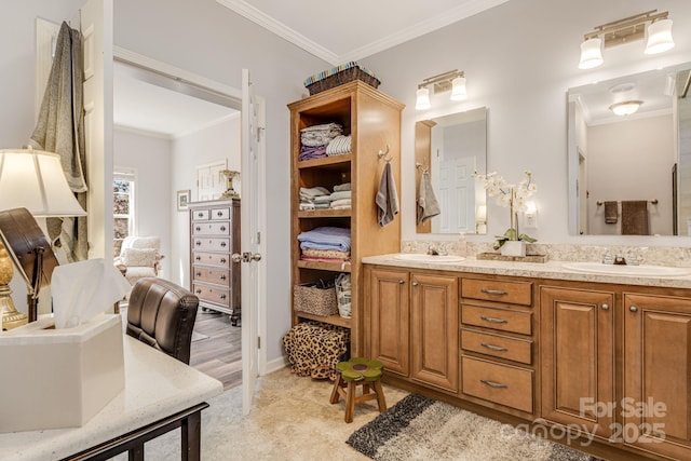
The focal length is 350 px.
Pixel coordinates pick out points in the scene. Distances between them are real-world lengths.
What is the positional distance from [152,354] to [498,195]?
2.28 meters

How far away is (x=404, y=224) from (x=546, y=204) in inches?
42.3

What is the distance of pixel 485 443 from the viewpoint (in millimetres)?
1826

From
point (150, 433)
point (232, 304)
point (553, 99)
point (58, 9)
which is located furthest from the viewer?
point (232, 304)

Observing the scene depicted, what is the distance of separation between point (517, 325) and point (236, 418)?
172cm

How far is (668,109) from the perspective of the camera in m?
1.95

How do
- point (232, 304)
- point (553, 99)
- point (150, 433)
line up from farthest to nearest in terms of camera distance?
point (232, 304)
point (553, 99)
point (150, 433)

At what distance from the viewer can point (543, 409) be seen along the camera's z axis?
1.82m

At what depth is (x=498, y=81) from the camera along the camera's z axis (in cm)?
250

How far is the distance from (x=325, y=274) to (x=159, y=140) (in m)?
4.73

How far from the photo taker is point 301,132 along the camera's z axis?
9.71 feet

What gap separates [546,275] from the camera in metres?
1.80

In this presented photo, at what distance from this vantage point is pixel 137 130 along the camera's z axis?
19.0 ft

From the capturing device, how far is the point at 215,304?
451cm

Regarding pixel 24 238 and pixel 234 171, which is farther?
pixel 234 171

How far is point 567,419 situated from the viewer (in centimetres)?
175

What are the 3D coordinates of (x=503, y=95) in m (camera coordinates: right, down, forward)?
(1.13, -0.96, 2.48)

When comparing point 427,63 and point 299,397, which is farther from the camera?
point 427,63

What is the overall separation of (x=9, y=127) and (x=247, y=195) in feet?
3.75

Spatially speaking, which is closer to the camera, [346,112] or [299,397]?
[299,397]

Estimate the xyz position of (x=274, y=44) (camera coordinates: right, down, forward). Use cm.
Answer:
(-57, -151, 282)

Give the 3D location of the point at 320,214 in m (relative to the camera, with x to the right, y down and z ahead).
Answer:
(-0.20, -0.13, 2.79)

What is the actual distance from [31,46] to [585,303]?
297cm
